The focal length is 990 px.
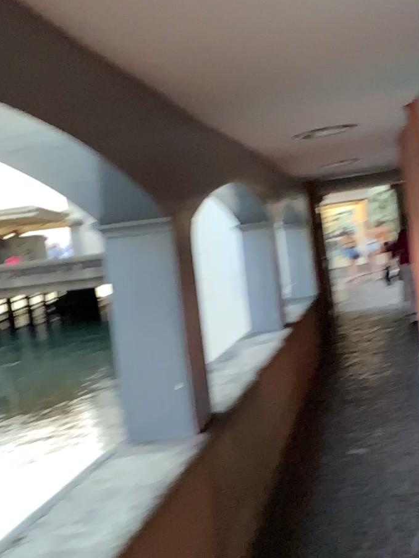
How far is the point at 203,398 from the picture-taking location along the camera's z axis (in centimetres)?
442

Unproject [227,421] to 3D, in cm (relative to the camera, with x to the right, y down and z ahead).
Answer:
(8, 69, 473)

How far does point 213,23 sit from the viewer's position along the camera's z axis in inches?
111

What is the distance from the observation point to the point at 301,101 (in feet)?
14.7

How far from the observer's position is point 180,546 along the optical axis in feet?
10.8

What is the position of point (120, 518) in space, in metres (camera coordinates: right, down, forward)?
(-0.26, 0.70, 2.83)

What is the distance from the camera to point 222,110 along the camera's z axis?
4452 millimetres

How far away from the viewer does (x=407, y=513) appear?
4.53 m

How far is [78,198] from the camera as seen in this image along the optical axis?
334 cm

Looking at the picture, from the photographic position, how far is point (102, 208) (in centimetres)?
343

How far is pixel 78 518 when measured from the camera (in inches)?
111
